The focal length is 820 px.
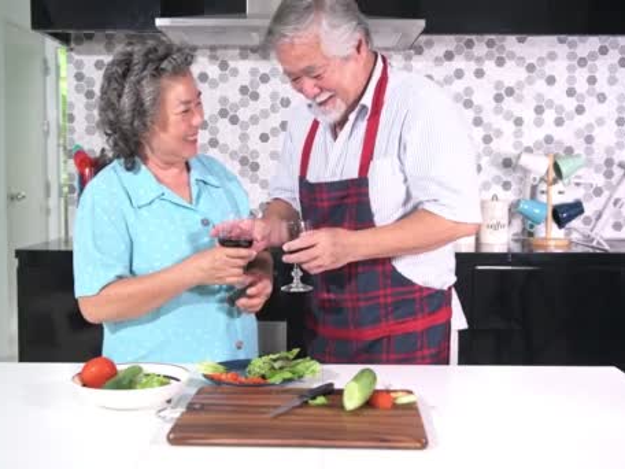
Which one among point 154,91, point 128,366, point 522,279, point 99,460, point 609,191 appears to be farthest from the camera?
point 609,191

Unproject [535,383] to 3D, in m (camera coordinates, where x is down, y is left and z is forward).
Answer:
(0.33, -0.50, 1.83)

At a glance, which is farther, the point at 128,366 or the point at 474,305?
the point at 474,305

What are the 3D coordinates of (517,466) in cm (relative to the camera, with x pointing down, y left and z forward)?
(38, -33, 133)

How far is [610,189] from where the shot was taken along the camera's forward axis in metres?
4.12

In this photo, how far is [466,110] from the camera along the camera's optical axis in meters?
4.08

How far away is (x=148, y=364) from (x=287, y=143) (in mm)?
1040

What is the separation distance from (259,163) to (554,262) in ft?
4.97

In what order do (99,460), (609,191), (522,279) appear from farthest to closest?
(609,191)
(522,279)
(99,460)

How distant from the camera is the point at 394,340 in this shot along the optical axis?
2.31m

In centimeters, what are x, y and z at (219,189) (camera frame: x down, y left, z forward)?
(-12, 26, 228)

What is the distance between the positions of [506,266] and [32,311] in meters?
2.02

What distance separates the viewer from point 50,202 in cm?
687

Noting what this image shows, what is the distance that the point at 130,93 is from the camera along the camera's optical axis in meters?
2.09

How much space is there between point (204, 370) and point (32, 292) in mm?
1971

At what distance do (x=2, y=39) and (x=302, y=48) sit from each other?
4.38m

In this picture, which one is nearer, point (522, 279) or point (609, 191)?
point (522, 279)

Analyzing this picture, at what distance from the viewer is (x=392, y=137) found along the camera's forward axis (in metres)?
2.26

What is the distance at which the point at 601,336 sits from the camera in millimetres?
3500

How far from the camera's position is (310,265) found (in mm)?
2074

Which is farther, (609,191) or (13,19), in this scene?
(13,19)

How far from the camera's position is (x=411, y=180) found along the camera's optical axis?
2.23 metres

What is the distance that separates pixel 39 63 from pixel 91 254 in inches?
198
